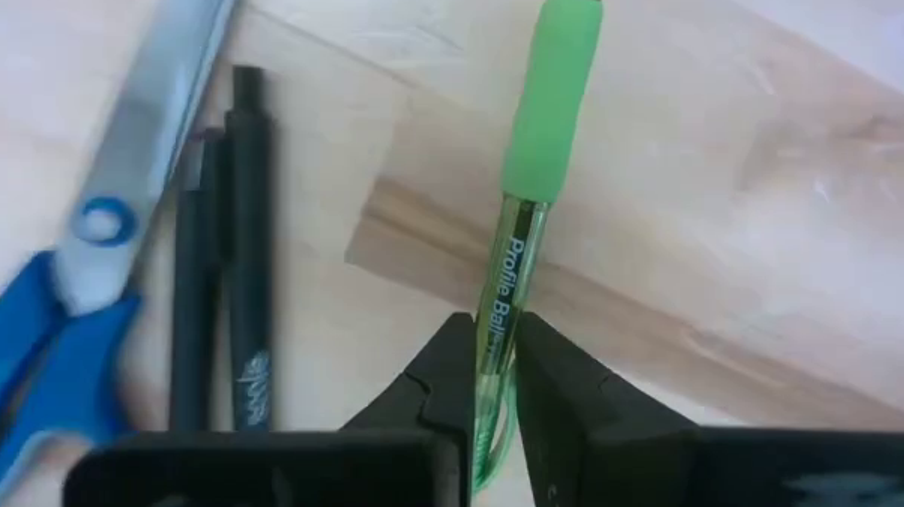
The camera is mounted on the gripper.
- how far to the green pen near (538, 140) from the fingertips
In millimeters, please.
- roughly 44mm
